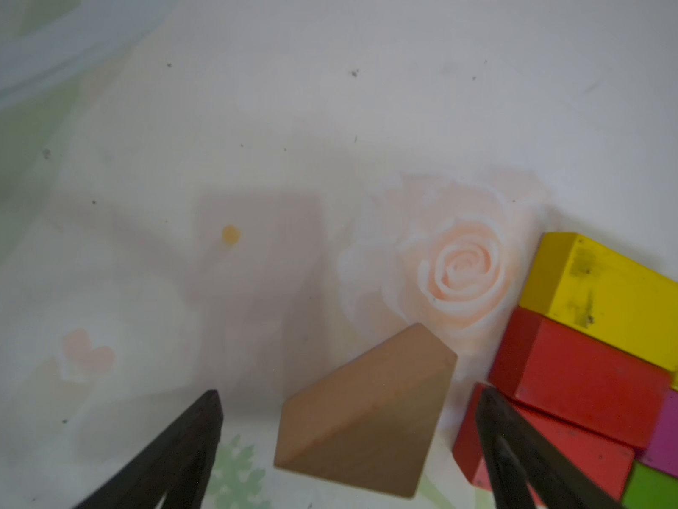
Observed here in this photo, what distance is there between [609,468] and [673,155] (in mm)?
124

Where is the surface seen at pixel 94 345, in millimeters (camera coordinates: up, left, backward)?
(-28, 81, -100)

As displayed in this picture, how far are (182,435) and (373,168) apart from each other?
0.10 metres

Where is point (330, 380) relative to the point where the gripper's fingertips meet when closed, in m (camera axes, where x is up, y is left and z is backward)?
(0.006, 0.008, -0.008)

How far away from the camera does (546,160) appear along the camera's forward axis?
110 millimetres

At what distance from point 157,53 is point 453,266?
0.412 ft

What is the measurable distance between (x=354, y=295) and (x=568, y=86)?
0.12 metres

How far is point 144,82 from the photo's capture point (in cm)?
9.6

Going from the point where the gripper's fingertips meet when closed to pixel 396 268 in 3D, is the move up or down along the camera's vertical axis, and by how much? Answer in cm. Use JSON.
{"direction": "up", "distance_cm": 4.3}

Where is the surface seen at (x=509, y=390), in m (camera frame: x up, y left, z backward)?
(-0.046, -0.062, -0.102)

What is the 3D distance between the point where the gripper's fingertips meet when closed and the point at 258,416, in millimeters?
36

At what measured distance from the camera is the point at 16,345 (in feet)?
0.32

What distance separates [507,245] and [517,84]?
0.06 meters

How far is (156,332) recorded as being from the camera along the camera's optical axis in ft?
0.33

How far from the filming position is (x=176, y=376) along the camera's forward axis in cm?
10.3

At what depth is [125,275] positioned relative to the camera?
100 mm

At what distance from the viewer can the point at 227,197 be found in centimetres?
10.1

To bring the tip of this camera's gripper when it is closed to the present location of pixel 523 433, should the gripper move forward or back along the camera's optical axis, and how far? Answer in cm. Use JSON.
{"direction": "back", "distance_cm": 2.4}

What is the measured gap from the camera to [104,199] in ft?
0.32

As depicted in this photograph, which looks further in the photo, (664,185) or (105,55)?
(664,185)

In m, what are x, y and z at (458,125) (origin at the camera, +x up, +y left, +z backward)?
(0.047, -0.046, -0.106)

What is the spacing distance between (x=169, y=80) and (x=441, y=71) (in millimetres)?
97

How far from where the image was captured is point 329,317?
4.20 inches
